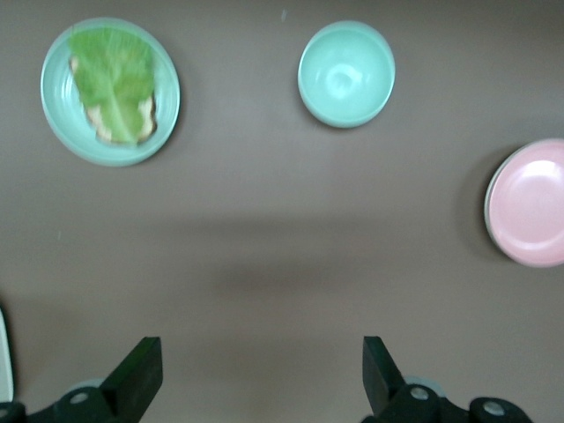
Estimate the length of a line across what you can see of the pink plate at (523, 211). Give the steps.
True size ≈ 19.1 cm
Edges: (524, 147), (524, 263)
Size in the image = 263 - 147 = 116 px
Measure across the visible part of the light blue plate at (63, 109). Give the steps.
True size ≈ 20.0 cm
Edges: (40, 92), (179, 92)
Size in the image = 179 - 40 = 139 px
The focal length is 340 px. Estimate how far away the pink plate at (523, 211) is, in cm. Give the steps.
Distance from the camera = focal length * true size / size in the image = 340 * 19.1 / 116 = 56.0 cm
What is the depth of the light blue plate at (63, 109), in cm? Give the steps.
Distance from the camera = focal length * true size / size in the image = 340 * 20.0 / 139 = 48.9 cm
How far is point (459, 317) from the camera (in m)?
0.59
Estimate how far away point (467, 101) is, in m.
0.54
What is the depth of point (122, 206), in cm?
54.5
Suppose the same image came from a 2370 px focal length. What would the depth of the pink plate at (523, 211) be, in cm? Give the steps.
Distance from the camera = focal length * true size / size in the image = 2370 * 19.1 / 116 = 390.2 cm
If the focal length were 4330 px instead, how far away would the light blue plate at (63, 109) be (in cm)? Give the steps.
Distance from the camera = focal length * true size / size in the image = 4330 * 20.0 / 139 = 623.0 cm
